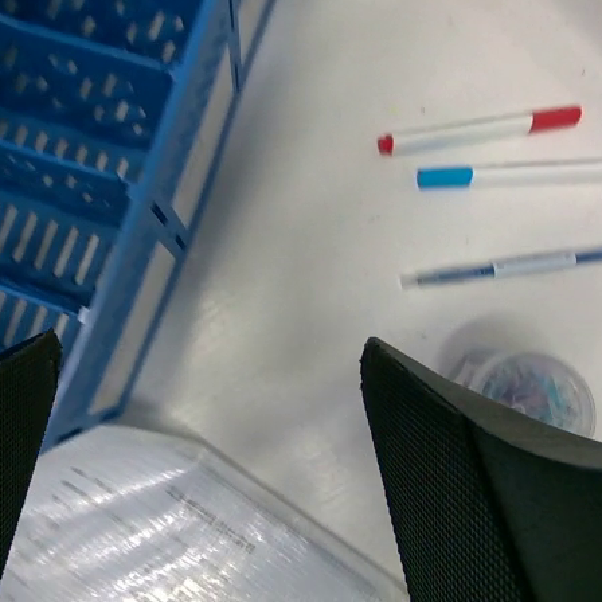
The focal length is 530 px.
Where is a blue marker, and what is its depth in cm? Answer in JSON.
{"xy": [547, 262], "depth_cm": 31.3}
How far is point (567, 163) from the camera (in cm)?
31.6
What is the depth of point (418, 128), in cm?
32.7
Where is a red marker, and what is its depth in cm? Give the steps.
Location: (523, 124)
Endpoints: (378, 146), (581, 115)
Size in pixels = √((581 − 378)² + (146 − 115)²) = 205 px
Real size ≈ 12.6 cm
Distance = focal length × real size / size in pixels = 530 × 12.6 / 205 = 32.6 cm
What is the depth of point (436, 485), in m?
0.09
